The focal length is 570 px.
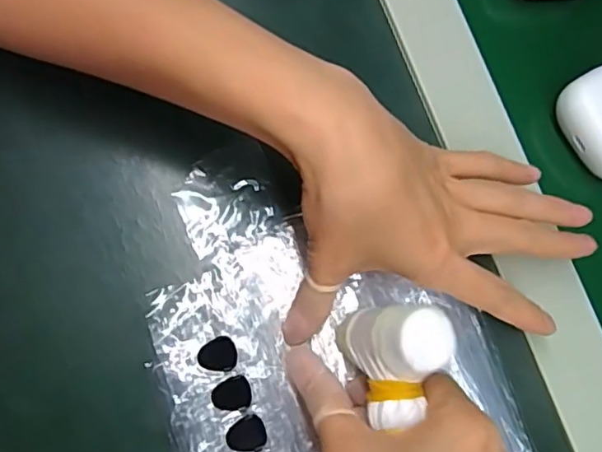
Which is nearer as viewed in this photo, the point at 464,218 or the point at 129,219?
the point at 464,218

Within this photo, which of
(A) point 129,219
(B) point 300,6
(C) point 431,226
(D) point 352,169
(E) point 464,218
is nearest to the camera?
(D) point 352,169

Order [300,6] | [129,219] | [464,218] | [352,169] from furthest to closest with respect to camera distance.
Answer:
[300,6], [129,219], [464,218], [352,169]

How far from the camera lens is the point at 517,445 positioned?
0.872ft

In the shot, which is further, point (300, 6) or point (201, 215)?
point (300, 6)

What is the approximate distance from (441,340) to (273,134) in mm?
97

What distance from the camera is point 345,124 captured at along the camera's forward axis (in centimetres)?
19.3

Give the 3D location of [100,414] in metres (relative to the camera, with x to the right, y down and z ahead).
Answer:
(-0.091, 0.085, 0.251)

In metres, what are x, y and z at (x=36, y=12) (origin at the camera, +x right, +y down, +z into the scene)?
(-0.097, -0.078, 0.207)

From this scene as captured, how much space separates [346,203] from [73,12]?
12.2 cm

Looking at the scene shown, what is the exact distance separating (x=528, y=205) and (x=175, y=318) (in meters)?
0.169

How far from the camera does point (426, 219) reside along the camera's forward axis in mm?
217

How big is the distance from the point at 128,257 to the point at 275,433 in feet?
0.350

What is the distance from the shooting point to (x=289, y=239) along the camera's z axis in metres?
0.275

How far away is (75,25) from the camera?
0.688ft

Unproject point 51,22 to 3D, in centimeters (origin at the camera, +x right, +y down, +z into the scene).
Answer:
(-9.2, -7.5, 20.9)

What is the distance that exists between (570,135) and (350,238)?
0.526 ft

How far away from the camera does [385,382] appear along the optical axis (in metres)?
0.224

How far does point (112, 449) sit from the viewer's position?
0.820ft

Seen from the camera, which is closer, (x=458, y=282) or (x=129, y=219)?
(x=458, y=282)

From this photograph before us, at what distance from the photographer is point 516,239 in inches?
9.89

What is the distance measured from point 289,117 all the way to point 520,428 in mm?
186

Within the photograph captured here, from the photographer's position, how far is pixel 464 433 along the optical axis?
19.7cm
